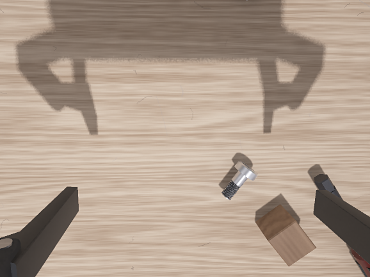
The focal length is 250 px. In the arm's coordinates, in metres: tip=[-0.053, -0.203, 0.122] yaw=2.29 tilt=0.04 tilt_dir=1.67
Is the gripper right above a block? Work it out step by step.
Block: pixel (285, 234)
Where the gripper would land: (183, 158)
Error right in the image: about 0.065 m
Error up in the image: about -0.044 m
Image right, in the arm's axes = (cos(yaw), sin(yaw)) = (cos(2.29), sin(2.29)) = (-0.659, 0.752)
Image up, in the arm's axes = (-sin(yaw), cos(yaw)) = (-0.752, -0.659)
Move = error right * image right + error up * image up = 0.065 * (-0.659, 0.752) + (-0.044) * (-0.752, -0.659) = (-0.010, 0.078) m
Target = tip + move = (-0.053, -0.203) + (-0.010, 0.078) = (-0.063, -0.125) m
Length of the move = sqrt((-0.010)^2 + 0.078^2) = 0.079 m
Lined up (within 0.02 m)? 0.079 >= 0.02, so no
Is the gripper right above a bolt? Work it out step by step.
Bolt: pixel (239, 179)
Where the gripper would land: (183, 158)
Error right in the image: about 0.036 m
Error up in the image: about -0.010 m
Image right, in the arm's axes = (cos(yaw), sin(yaw)) = (cos(2.29), sin(2.29)) = (-0.659, 0.752)
Image up, in the arm's axes = (-sin(yaw), cos(yaw)) = (-0.752, -0.659)
Move = error right * image right + error up * image up = 0.036 * (-0.659, 0.752) + (-0.010) * (-0.752, -0.659) = (-0.016, 0.034) m
Target = tip + move = (-0.053, -0.203) + (-0.016, 0.034) = (-0.069, -0.169) m
Length of the move = sqrt((-0.016)^2 + 0.034^2) = 0.038 m
Lined up (within 0.02 m)? 0.038 >= 0.02, so no
